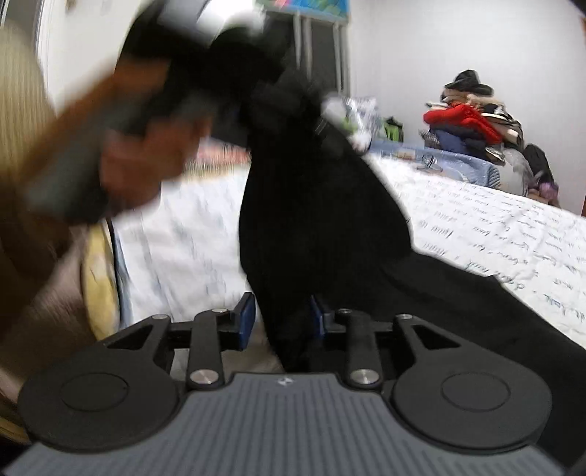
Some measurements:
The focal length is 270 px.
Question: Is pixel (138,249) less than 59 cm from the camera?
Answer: yep

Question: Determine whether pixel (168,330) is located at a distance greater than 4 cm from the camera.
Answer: yep

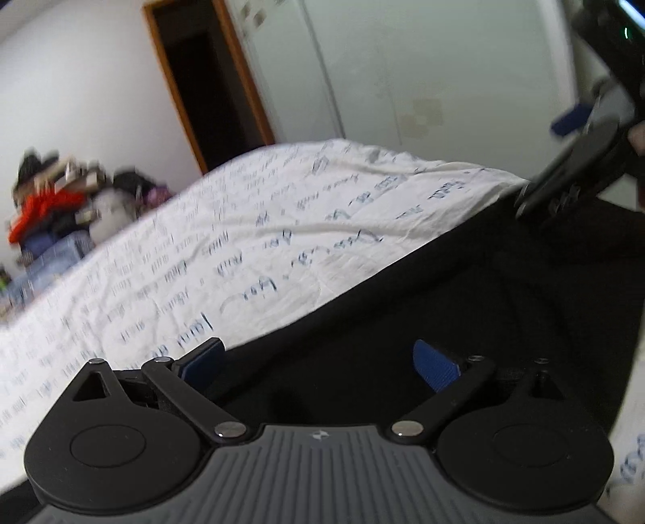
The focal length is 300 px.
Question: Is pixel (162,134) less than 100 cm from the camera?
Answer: nope

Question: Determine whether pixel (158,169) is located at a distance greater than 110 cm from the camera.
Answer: yep

